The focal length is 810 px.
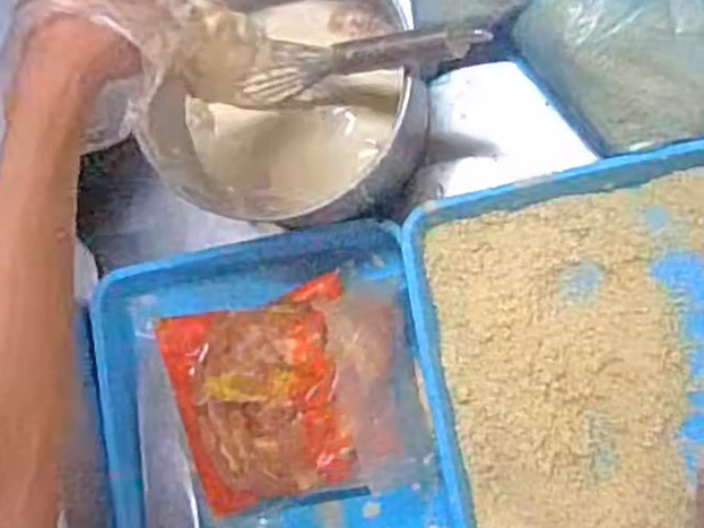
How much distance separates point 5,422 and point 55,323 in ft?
0.201

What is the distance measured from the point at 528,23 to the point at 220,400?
41.4 cm

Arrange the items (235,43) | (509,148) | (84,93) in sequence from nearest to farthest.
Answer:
1. (84,93)
2. (235,43)
3. (509,148)

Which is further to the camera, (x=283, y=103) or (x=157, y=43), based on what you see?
(x=283, y=103)

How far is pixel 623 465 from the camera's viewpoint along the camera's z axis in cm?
65.9

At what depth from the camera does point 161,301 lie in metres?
0.802

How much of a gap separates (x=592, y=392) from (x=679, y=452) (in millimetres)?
91

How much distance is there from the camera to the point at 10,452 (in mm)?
435

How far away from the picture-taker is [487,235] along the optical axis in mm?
715

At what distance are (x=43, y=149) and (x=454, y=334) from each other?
0.360 m

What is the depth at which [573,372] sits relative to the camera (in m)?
0.682

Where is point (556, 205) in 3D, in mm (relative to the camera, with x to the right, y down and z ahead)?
(183, -53, 708)

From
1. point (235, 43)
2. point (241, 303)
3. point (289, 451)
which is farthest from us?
point (241, 303)

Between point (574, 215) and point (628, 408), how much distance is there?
17.8 cm

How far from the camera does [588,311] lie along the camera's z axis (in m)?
0.689

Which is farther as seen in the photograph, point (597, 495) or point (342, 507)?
point (342, 507)

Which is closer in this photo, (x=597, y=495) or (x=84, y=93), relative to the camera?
(x=84, y=93)

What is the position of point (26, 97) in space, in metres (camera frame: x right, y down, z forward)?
(-0.170, -0.087, 0.487)

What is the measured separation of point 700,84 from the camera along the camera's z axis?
0.655 metres

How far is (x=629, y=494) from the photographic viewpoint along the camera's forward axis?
2.137ft

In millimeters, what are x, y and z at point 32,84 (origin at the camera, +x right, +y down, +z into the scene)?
(-166, -94, 485)

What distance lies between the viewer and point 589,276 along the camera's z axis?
2.271 ft

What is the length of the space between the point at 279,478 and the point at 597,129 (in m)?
0.408
